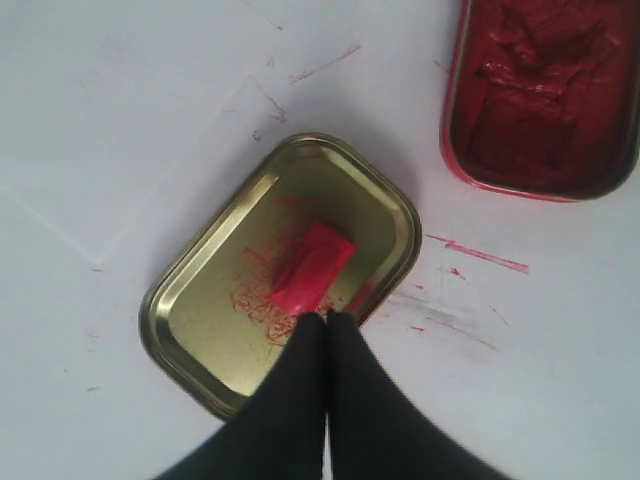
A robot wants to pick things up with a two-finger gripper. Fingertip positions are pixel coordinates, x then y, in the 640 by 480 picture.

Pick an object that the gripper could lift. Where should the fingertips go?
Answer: [[276, 246], [348, 300]]

